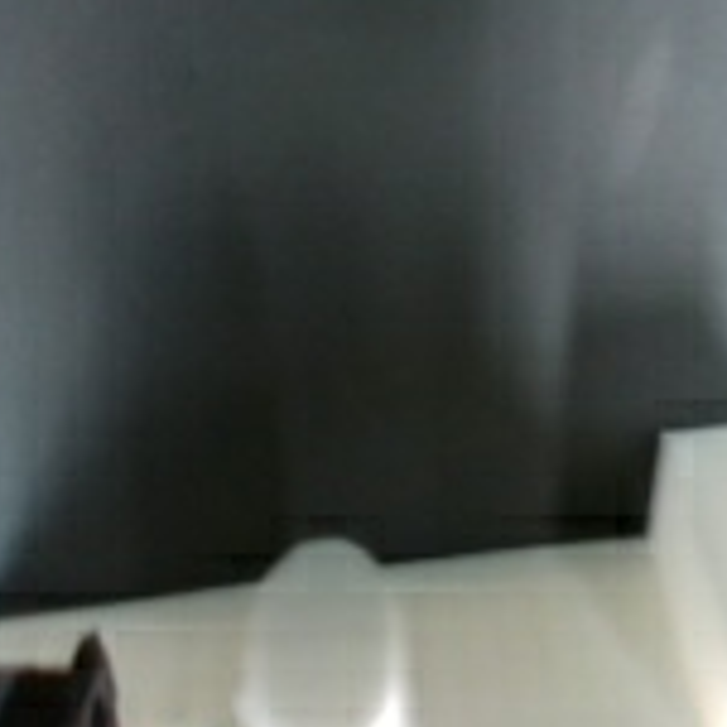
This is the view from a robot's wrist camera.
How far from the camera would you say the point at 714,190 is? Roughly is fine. 0.11 meters
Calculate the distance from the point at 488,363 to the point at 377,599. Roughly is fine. 0.03 meters
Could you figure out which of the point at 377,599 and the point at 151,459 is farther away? the point at 151,459
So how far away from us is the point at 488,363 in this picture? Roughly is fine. 0.12 meters
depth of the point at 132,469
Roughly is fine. 0.12 meters
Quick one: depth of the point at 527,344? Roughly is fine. 0.12 meters
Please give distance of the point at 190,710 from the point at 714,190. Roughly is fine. 0.09 meters
